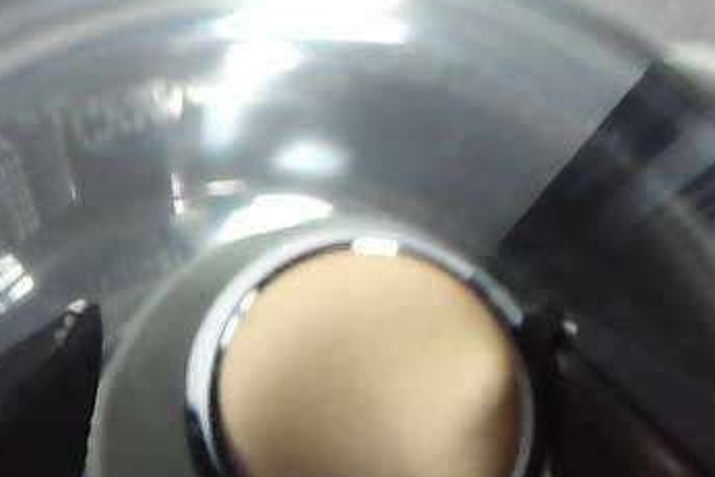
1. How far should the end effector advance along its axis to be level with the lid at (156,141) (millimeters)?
96mm
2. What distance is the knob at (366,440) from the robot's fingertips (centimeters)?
2.1cm
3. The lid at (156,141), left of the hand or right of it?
Left
